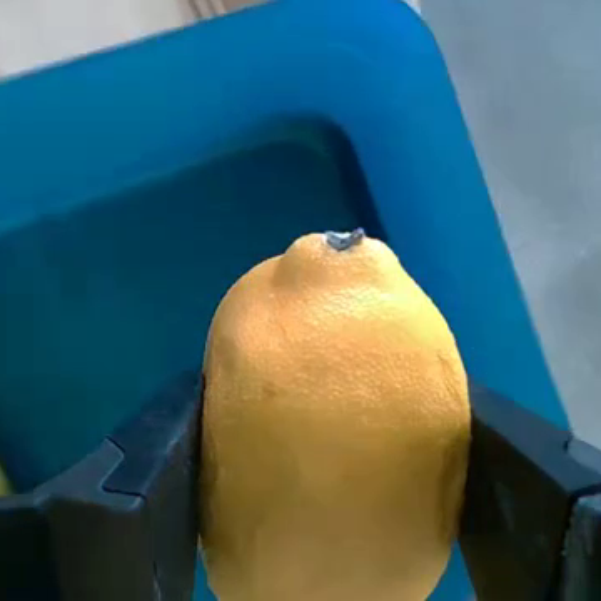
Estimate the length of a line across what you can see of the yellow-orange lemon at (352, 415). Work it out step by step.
Real size ≈ 4.1 cm
Edges: (202, 415), (469, 415)
Size in pixels = 469 - 202 = 267 px
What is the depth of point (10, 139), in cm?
11.3
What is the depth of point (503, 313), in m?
0.118
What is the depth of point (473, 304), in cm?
12.8
